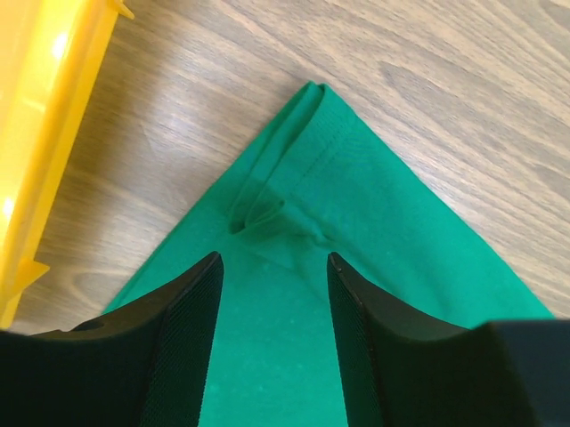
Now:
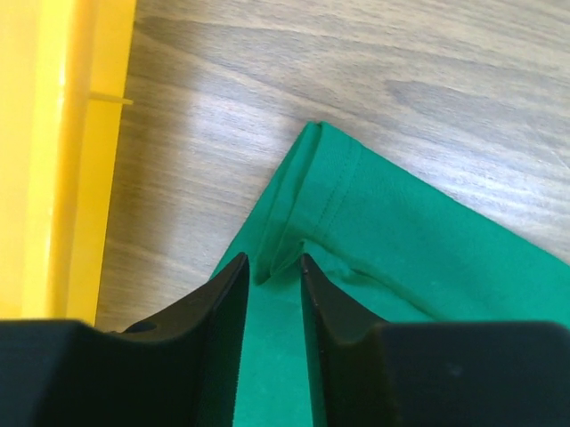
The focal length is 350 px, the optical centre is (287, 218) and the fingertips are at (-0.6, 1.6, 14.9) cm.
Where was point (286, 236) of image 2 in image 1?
[266, 190]
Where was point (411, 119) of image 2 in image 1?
[395, 101]
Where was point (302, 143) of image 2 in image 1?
[302, 100]
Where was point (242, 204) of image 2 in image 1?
[227, 152]
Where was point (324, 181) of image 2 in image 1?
[318, 139]
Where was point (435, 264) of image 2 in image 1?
[393, 235]
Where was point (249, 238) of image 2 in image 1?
[227, 188]
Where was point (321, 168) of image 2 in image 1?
[318, 126]
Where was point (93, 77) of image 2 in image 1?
out of view
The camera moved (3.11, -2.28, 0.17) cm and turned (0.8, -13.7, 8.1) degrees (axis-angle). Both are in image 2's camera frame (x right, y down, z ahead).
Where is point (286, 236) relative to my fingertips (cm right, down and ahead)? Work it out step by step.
In image 1: (266, 190)
Lens distortion: small
With the camera's turn undone = (266, 190) rotated by (-0.8, 13.7, -8.1) degrees = (347, 192)
Disparity in x = 347 - 286 = 61 px
Pixels from centre = 347 - 287 = 60 px
Depth = (focal length * move right - pixels from centre * move ahead) / disparity = (350 * 3.11 - 60 * 0.17) / 61 = (1088.5 - 10.2) / 61 = 1078.3 / 61 = 17.7 cm
Right of the camera = (x - centre x) * depth / focal length = (286 - 287) * 17.7 / 350 = -0.1 cm
Down from the camera = (y - centre y) * depth / focal length = (236 - 218) * 17.7 / 350 = 0.9 cm
From the fingertips = (right, down, depth) - fingertips = (-0.1, 0.9, 17.7) - (-0.6, 1.6, 14.9) = (0.5, -0.7, 2.8) cm
Is that point where the fingertips would close? no
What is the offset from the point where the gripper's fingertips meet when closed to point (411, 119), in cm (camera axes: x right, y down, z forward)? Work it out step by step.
In image 1: (395, 101)
Lens distortion: small
With the camera's turn undone = (395, 101) rotated by (-0.8, 13.7, -8.1) degrees = (475, 73)
Disparity in x = 475 - 411 = 64 px
Pixels from centre = 475 - 287 = 188 px
Depth = (focal length * move right - pixels from centre * move ahead) / disparity = (350 * 3.11 - 188 * 0.17) / 64 = (1088.5 - 31.96) / 64 = 1056.54 / 64 = 16.5 cm
Right of the camera = (x - centre x) * depth / focal length = (411 - 287) * 16.5 / 350 = 5.8 cm
Down from the camera = (y - centre y) * depth / focal length = (119 - 218) * 16.5 / 350 = -4.7 cm
From the fingertips = (right, down, depth) - fingertips = (5.8, -4.7, 16.5) - (-0.6, 1.6, 14.9) = (6.4, -6.3, 1.6) cm
Is that point where the fingertips would close? no
